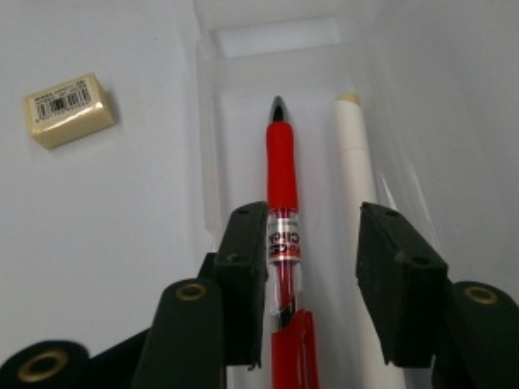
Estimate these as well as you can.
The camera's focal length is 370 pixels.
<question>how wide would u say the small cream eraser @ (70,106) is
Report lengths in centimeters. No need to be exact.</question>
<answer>3 cm</answer>
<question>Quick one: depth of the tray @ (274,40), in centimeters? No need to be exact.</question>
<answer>19 cm</answer>
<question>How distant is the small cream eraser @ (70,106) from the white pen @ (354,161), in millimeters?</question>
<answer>122 mm</answer>
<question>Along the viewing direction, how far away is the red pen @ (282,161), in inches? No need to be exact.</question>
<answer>6 in</answer>
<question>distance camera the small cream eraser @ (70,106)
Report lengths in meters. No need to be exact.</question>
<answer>0.16 m</answer>
